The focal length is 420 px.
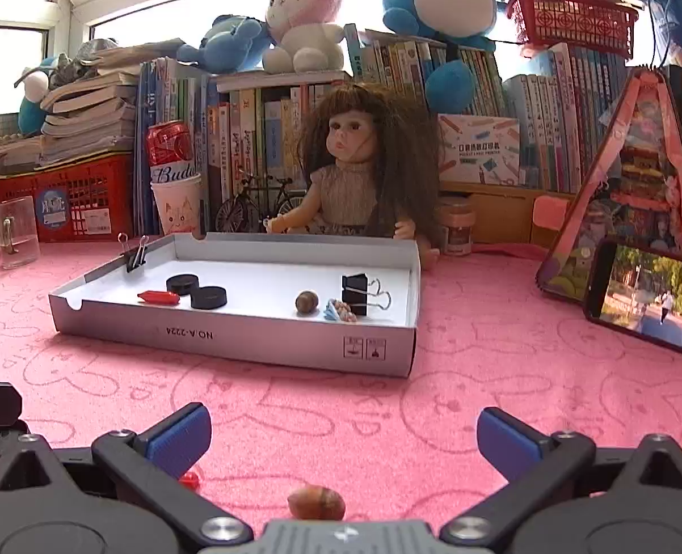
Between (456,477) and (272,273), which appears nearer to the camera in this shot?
(456,477)

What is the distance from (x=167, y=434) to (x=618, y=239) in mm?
394

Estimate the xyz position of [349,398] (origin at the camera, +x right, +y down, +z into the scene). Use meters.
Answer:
(0.005, 0.072, 0.244)

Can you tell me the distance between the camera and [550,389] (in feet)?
0.802

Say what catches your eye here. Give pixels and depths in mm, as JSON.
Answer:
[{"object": "phone", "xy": [665, 302], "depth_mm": 293}, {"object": "white box lid", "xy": [262, 342], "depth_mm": 271}, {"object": "black binder clip", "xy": [356, 295], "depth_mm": 350}, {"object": "brown nut", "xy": [316, 503], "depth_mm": 146}]

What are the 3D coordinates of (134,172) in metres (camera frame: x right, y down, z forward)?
(-0.349, -0.181, 0.643)

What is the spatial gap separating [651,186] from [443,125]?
30.1 cm

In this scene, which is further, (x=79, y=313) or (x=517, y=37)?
(x=517, y=37)

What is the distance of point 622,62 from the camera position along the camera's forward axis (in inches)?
19.36

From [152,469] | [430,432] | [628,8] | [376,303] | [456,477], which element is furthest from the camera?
[628,8]

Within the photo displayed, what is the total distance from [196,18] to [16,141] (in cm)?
45.2

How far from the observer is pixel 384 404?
238 mm

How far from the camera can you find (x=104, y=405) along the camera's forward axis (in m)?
0.222

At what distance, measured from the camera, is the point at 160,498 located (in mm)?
60

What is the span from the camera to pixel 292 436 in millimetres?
209

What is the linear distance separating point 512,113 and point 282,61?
36.6 cm

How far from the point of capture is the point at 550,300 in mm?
394

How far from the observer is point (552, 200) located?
0.416m
